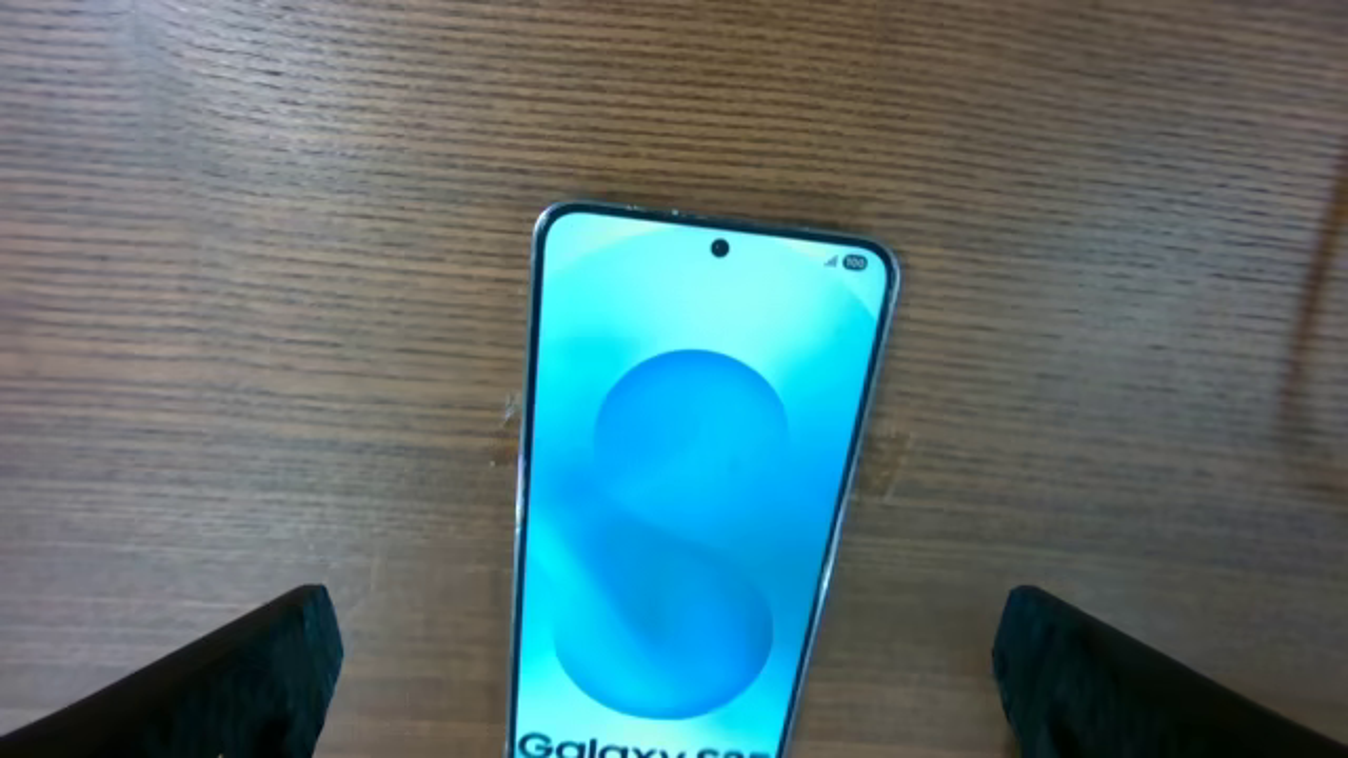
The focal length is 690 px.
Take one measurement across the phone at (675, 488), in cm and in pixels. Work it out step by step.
True size ≈ 7.1 cm
Endpoints: (520, 478), (846, 499)
Apparent size = sqrt((846 - 520)^2 + (499 - 478)^2) = 327 px
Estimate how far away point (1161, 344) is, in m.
0.15
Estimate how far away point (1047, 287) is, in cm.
14.5
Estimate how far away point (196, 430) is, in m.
0.15
